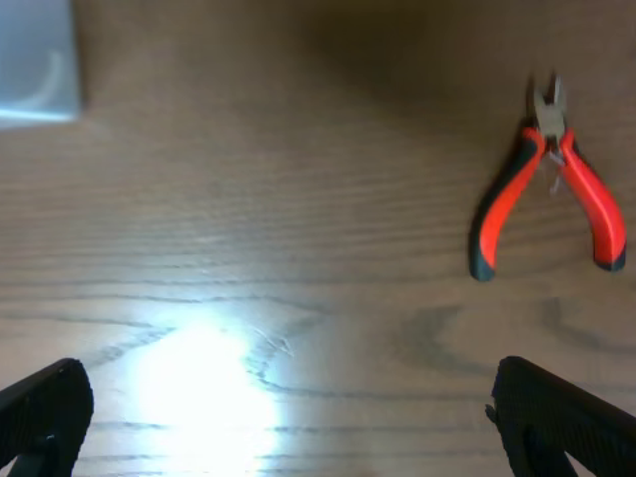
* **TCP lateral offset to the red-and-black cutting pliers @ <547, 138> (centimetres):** 13.5 right
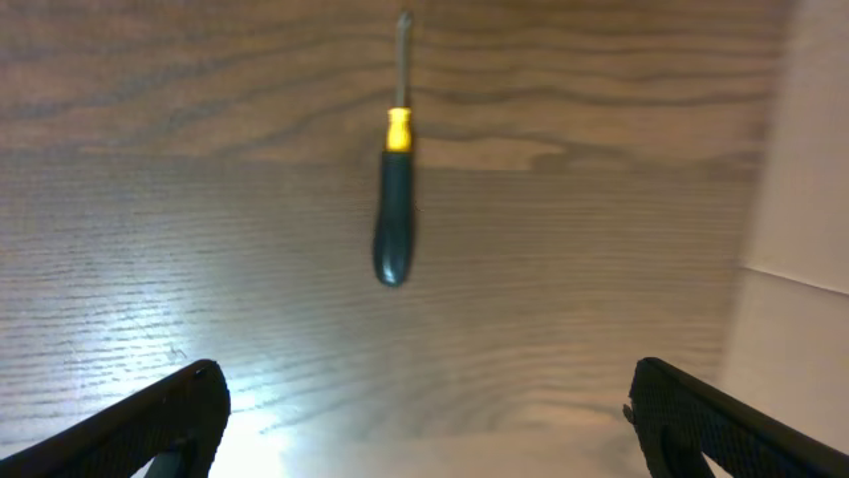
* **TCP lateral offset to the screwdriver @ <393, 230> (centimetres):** 1.6 left
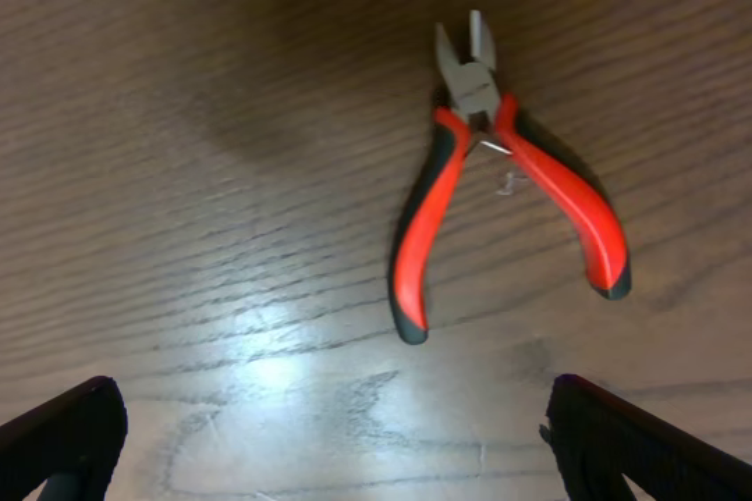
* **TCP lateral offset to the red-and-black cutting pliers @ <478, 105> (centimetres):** 4.6 right
